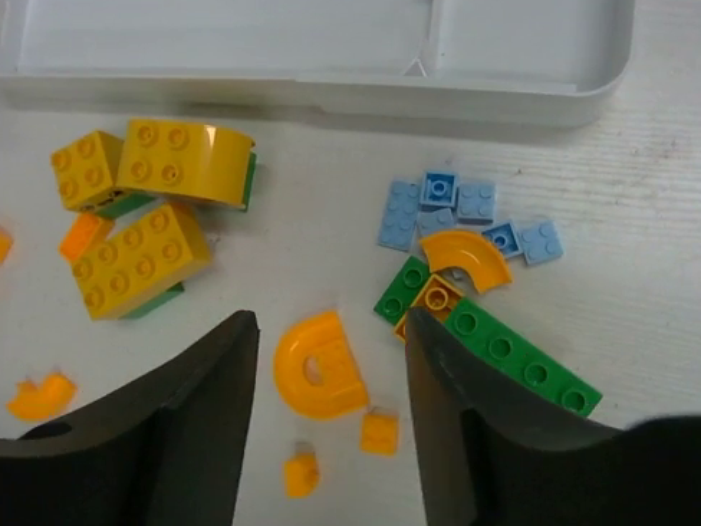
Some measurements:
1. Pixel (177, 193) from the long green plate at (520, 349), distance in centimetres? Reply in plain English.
Straight line: 15.5 cm.
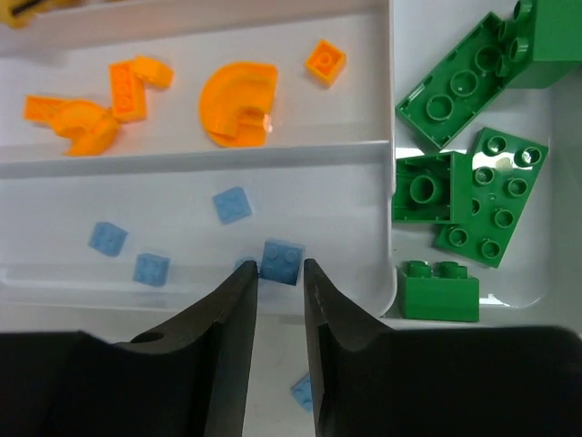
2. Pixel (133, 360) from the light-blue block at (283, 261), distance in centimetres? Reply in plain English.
Straight line: 10.9 cm.
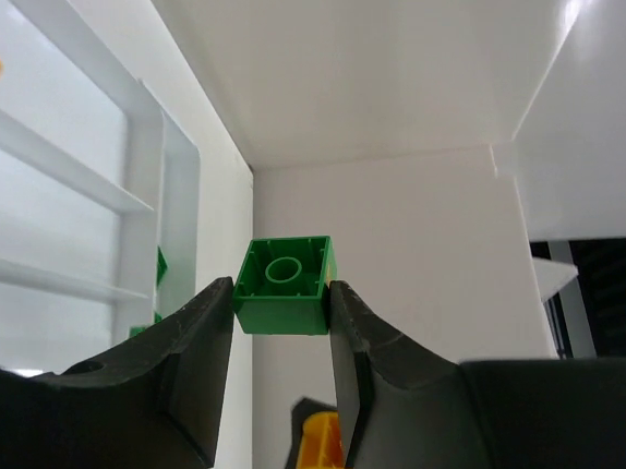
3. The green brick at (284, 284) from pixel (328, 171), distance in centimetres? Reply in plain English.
Straight line: 80.2 cm.
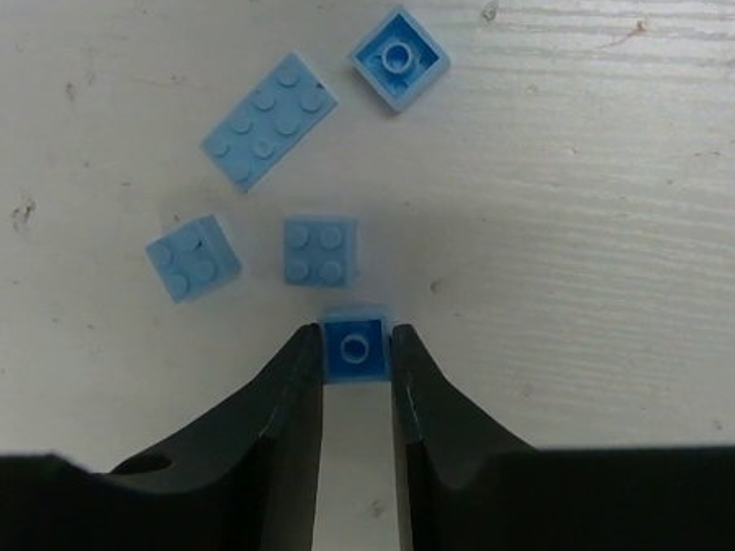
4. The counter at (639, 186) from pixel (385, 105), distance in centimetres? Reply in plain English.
Straight line: 6.1 cm.
